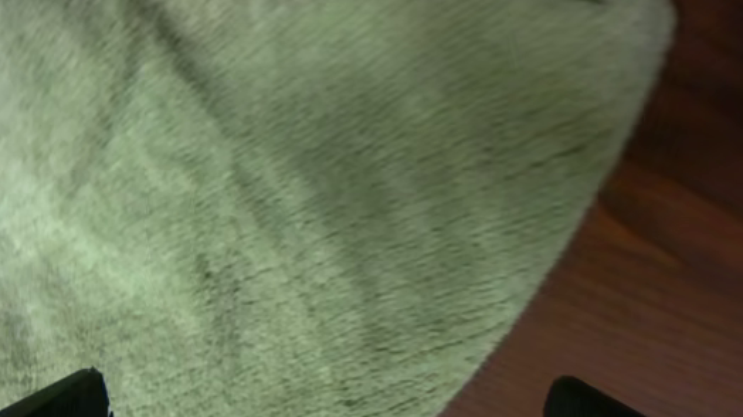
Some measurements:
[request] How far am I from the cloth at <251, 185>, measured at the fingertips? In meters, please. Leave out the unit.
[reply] 0.088
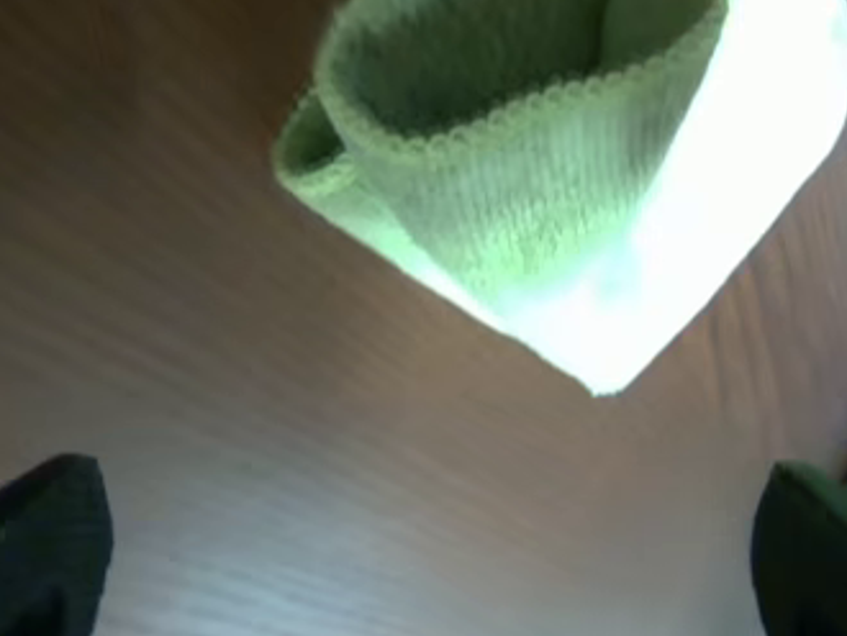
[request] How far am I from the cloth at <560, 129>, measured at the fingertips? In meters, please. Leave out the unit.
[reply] 0.053
